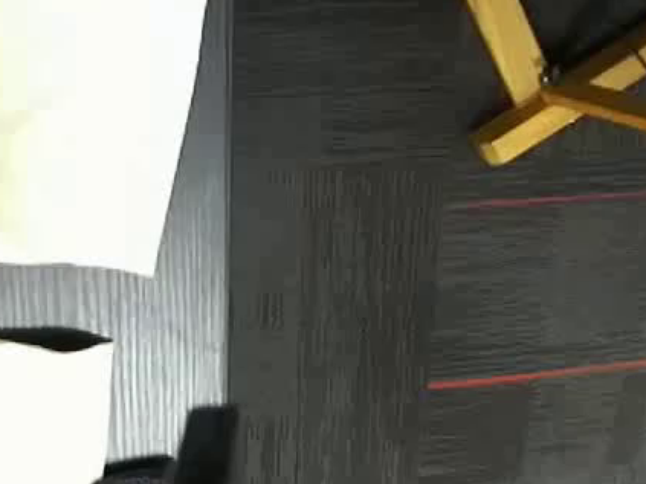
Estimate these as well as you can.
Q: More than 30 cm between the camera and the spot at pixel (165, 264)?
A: Yes.
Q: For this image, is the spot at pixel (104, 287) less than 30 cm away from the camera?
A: No.
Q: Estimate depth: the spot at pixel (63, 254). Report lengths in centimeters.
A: ~60.1 cm.
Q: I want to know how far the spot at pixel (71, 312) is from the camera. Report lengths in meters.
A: ~0.620 m.
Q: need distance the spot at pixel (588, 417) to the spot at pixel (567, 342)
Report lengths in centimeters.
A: ~18.5 cm.
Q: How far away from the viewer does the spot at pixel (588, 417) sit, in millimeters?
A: ~2043 mm.
